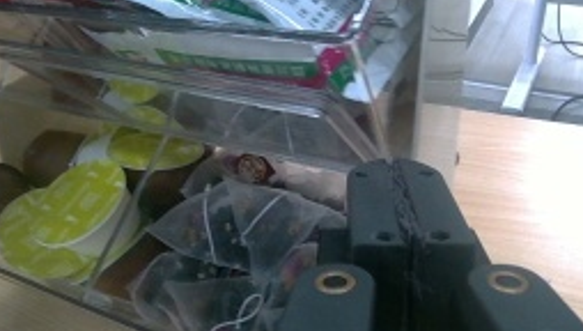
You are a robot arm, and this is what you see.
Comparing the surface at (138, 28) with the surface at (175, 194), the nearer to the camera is the surface at (138, 28).
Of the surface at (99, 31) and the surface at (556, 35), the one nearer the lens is the surface at (99, 31).
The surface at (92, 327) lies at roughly 32.0 centimetres from the camera.
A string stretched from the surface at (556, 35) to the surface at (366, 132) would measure 209.0 centimetres.
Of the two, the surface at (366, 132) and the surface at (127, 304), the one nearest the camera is the surface at (366, 132).
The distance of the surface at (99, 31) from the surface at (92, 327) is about 20.9 centimetres.
